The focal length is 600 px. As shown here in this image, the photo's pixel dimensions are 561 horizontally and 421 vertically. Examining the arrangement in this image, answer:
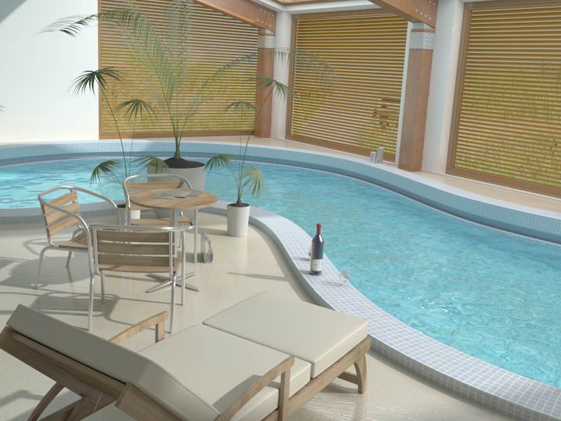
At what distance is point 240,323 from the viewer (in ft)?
10.6

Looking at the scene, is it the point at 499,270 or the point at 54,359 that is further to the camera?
the point at 499,270

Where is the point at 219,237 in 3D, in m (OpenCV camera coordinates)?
(-0.63, 0.28, 6.30)

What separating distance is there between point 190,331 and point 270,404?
699mm

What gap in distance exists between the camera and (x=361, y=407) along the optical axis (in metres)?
3.31

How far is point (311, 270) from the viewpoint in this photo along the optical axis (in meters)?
5.11

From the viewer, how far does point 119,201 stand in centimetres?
729

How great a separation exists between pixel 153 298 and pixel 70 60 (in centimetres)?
919

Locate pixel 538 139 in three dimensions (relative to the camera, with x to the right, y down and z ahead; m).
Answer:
(4.16, -1.14, 9.81)

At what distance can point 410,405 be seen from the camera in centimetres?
336

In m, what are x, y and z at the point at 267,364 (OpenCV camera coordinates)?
(-0.06, 0.70, 2.79)

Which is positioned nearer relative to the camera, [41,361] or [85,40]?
[41,361]

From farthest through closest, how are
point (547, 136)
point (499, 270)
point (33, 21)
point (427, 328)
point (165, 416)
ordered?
point (33, 21) > point (547, 136) > point (499, 270) > point (427, 328) > point (165, 416)

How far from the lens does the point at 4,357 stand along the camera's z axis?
11.8 feet

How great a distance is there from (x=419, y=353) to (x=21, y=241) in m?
3.97

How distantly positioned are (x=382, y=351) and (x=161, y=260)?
1.56m

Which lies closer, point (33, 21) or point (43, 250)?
point (43, 250)

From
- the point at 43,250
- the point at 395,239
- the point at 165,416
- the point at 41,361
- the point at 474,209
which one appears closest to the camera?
the point at 165,416

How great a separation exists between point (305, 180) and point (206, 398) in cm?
878

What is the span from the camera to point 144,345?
386 centimetres

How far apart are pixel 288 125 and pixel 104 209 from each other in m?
8.58

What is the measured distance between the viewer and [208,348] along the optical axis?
9.55 ft

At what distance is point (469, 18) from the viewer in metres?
10.4
